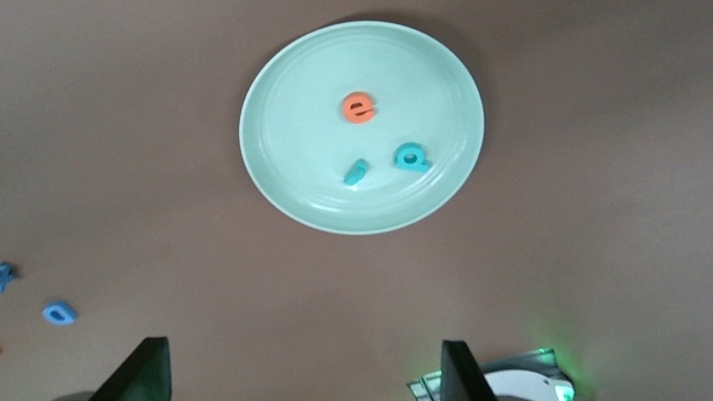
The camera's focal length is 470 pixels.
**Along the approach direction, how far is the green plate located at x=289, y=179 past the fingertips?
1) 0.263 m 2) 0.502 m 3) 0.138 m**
1)

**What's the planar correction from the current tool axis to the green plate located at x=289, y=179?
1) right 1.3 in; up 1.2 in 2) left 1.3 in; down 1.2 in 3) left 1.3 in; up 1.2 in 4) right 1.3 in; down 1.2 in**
3)

